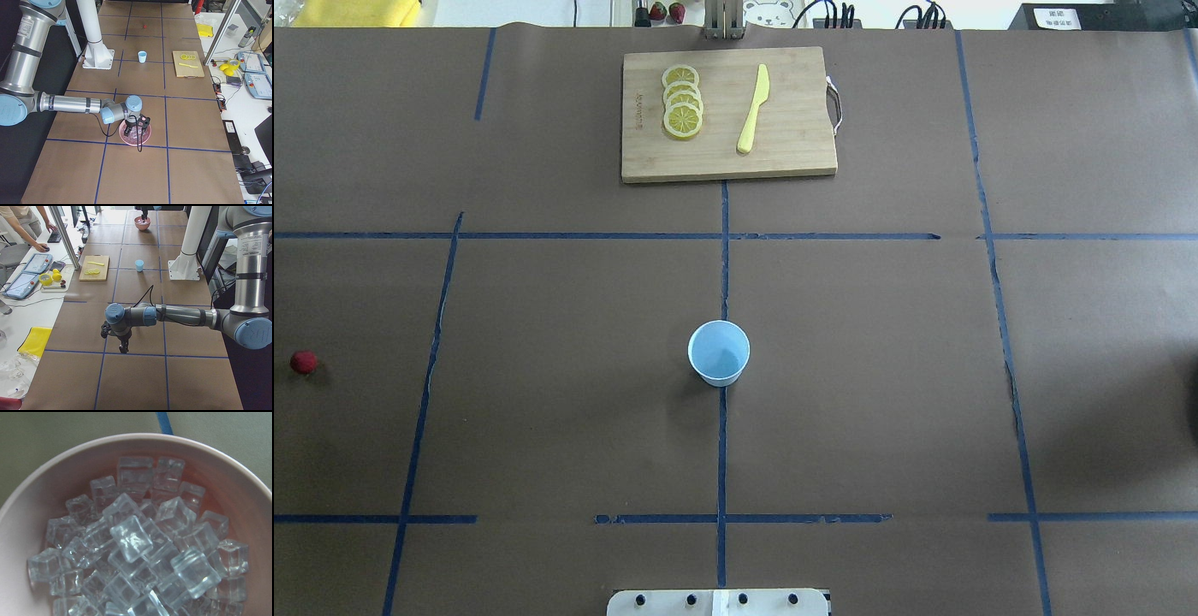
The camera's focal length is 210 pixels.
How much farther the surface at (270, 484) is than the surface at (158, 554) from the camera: 6 centimeters.
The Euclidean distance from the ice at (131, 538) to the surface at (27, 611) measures 10 centimeters.
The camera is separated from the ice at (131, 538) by 16 centimeters.
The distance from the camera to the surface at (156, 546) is 16 centimeters.
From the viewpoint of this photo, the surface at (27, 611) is 16 centimeters away.
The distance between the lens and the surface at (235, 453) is 22 centimeters.
